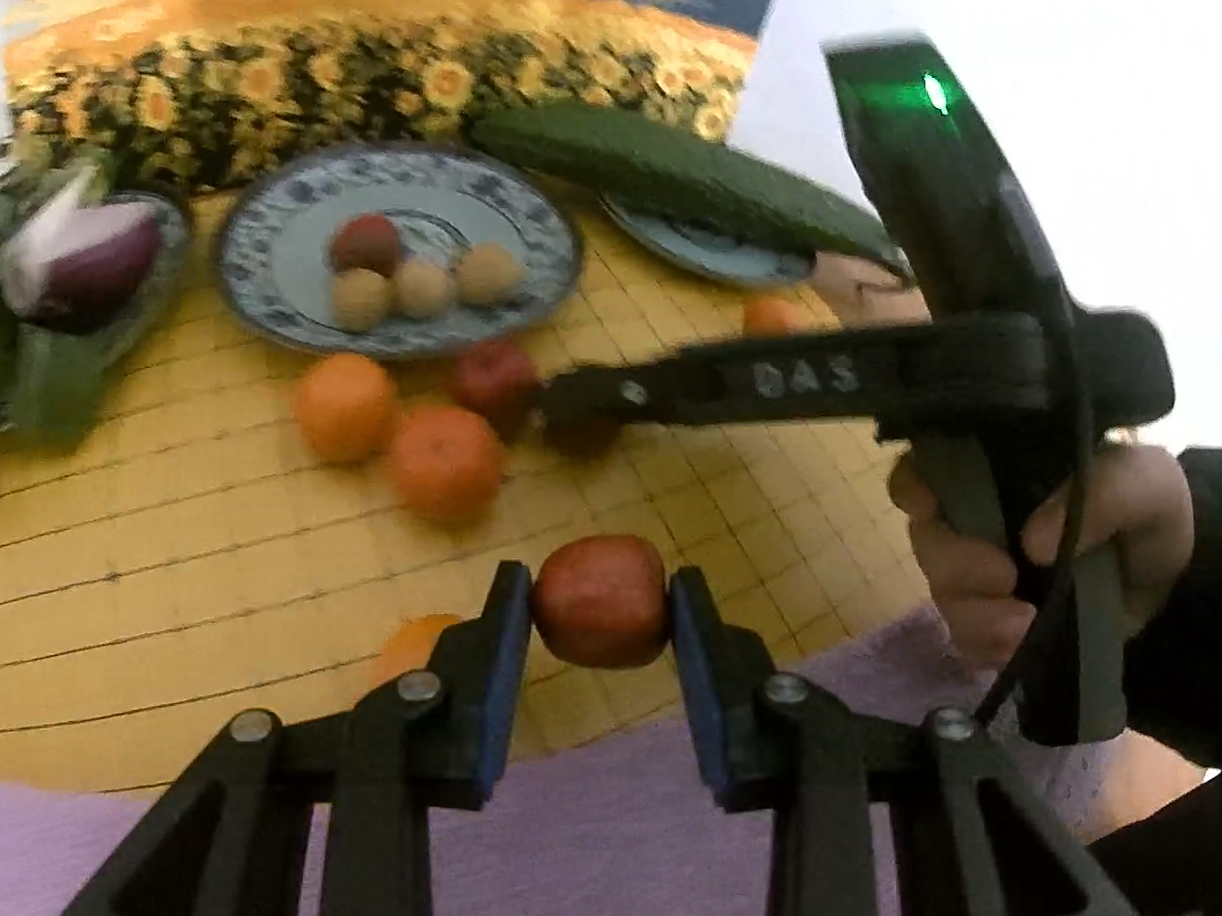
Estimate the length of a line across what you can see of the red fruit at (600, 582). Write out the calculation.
Actual size: about 3.1 cm
Edges: (600, 535), (600, 668)
Size in pixels = 668 - 535 = 133 px
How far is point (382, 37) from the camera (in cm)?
23.4
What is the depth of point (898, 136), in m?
0.10
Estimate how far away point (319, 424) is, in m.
0.16
